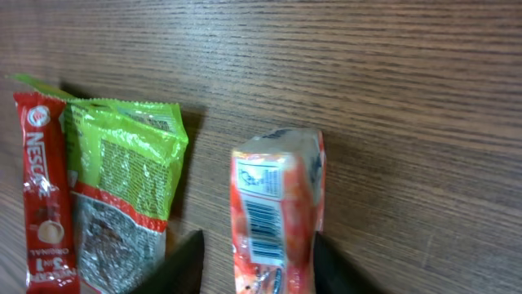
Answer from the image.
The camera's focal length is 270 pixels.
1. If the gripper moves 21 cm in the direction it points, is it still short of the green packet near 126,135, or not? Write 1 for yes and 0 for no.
0
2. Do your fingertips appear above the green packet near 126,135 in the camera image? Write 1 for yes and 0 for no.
0
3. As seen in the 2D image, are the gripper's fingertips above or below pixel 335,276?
Above
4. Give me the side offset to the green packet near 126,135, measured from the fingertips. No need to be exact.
Left: 9 cm
